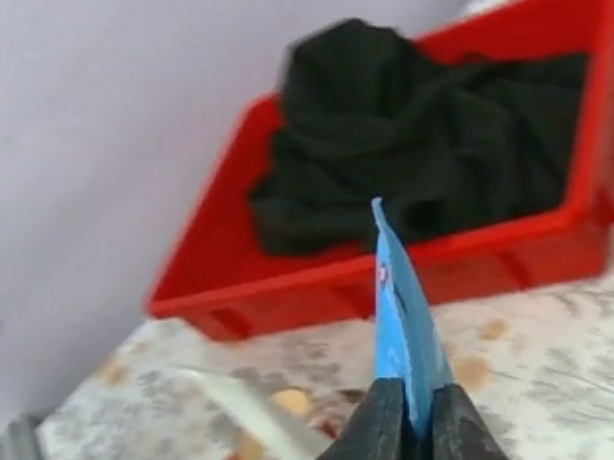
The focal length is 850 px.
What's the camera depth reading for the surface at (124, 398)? 34.4 inches
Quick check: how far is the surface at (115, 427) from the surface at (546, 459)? 18.8 inches
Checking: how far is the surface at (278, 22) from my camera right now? 37.4 inches
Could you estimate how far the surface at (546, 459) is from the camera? 20.0 inches
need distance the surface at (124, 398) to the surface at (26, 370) 6.1 inches
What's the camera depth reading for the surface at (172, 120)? 37.1 inches
